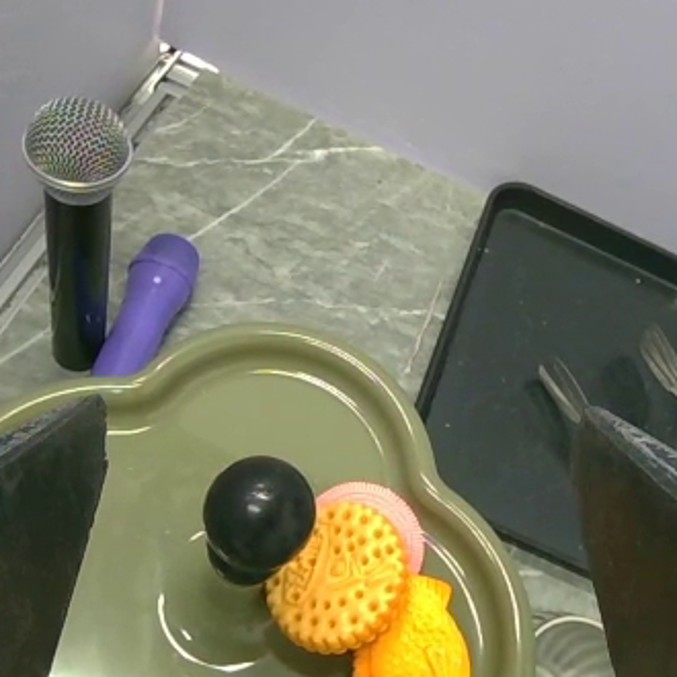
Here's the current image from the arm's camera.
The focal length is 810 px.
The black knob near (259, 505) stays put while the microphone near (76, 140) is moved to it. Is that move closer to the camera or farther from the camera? closer
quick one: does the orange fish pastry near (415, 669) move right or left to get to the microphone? left
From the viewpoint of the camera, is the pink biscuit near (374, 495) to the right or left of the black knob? right
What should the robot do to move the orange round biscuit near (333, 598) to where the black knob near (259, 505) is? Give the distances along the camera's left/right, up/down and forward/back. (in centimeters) left: 1.6, up: 3.9, back: 4.6
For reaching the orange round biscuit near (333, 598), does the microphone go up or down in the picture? down
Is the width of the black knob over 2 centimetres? yes
